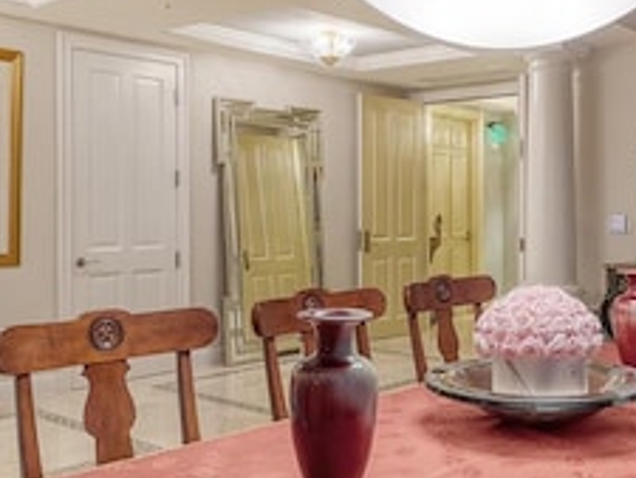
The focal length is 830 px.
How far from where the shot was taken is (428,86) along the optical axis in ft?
24.6

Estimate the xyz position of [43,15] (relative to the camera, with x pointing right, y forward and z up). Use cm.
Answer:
(-163, 516, 136)

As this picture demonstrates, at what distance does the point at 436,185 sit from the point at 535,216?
3055mm

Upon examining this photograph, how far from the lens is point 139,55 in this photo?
5.86 m

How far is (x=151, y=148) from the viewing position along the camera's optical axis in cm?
598

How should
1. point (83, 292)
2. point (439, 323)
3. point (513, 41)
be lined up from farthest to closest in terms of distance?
point (83, 292)
point (439, 323)
point (513, 41)

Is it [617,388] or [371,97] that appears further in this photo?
[371,97]

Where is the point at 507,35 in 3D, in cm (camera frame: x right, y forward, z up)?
(40, 170, 43)

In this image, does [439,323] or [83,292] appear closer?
[439,323]

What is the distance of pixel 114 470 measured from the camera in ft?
5.25

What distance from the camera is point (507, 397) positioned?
176 cm

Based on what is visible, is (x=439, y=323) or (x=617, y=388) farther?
(x=439, y=323)

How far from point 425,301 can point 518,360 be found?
34.3 inches

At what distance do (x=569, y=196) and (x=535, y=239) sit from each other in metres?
0.33

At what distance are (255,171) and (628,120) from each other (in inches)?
115

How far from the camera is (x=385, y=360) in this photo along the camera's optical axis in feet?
21.4

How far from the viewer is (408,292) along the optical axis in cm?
262

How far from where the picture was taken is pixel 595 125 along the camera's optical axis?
4.95m

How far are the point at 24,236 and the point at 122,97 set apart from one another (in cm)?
115

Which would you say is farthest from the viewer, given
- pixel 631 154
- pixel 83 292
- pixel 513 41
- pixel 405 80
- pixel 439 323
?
pixel 405 80

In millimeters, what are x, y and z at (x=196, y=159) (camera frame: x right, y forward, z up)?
(-869, 6230, 592)

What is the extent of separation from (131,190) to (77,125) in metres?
0.58

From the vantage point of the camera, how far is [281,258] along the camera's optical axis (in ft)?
21.9
